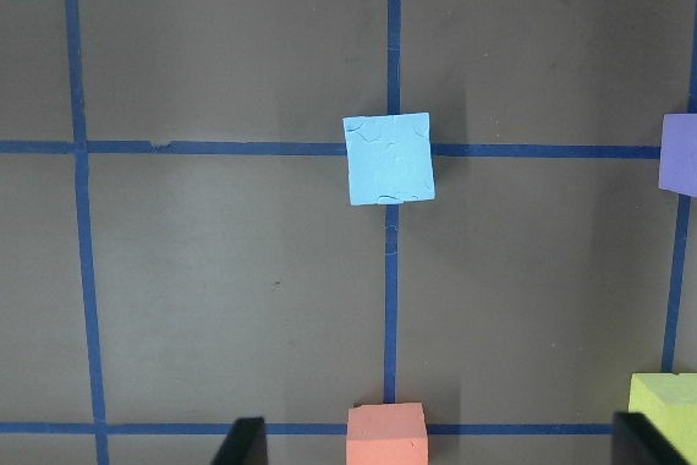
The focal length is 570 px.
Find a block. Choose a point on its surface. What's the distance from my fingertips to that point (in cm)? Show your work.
Where the fingertips would meet: at (435, 427), depth ≈ 16.0 cm
Block: at (387, 454), depth ≈ 42.3 cm
Ahead = object depth - fingertip depth = 42.3 - 16.0 = 26.3 cm
Right of the fingertips ≈ -1.7 cm
Down from the fingertips ≈ 11.5 cm
Distance = √(ahead² + right² + down²) = √(26.3² + (-1.7)² + 11.5²) = 28.8 cm
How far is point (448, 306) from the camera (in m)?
0.469
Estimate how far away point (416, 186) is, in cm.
39.3
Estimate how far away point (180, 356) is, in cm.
47.2
